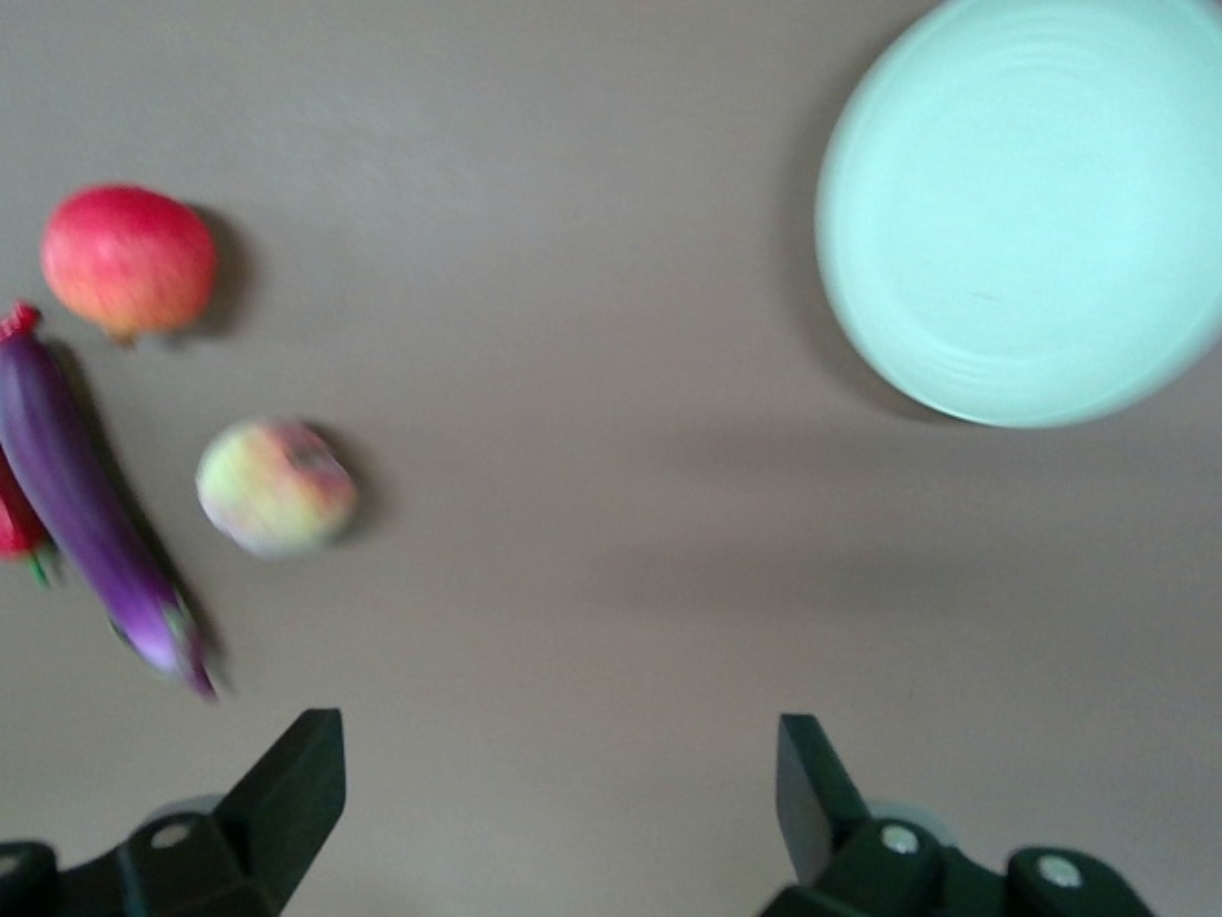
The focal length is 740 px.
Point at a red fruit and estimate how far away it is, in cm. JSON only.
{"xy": [128, 253], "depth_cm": 37.2}
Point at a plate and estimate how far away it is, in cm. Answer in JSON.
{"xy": [1020, 199], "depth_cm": 39.8}
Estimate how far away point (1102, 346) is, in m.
0.410
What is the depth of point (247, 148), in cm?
41.4
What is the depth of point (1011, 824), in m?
0.488
